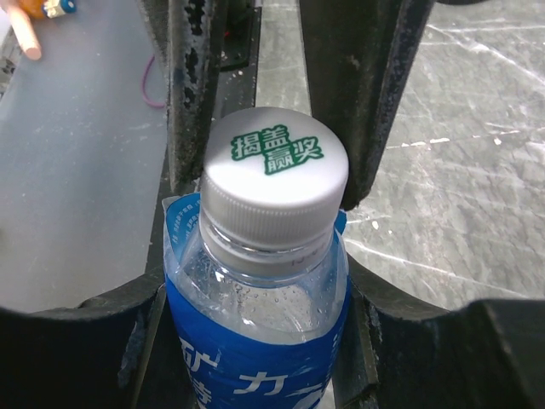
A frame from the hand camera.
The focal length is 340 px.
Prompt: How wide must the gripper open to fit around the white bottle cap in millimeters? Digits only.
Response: 27

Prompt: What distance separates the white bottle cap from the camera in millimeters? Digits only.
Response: 60

